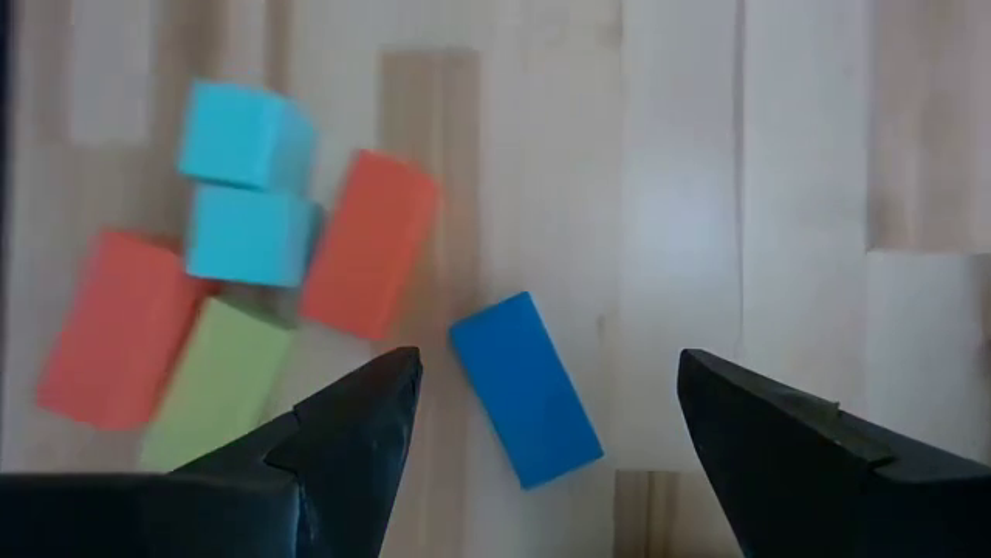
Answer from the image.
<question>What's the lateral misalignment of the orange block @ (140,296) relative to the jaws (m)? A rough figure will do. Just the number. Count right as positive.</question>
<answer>-0.12</answer>
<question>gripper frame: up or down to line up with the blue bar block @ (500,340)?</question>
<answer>down</answer>
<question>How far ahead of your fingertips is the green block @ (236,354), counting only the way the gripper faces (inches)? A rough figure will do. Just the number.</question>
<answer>2</answer>
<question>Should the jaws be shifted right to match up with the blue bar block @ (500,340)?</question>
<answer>no</answer>
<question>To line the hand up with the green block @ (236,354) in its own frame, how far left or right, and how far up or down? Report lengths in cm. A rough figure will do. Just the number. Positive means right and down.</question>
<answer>-10, 3</answer>
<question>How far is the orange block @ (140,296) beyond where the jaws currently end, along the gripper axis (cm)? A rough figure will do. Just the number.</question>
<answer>5</answer>
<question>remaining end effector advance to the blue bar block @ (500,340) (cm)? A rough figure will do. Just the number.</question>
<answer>5</answer>
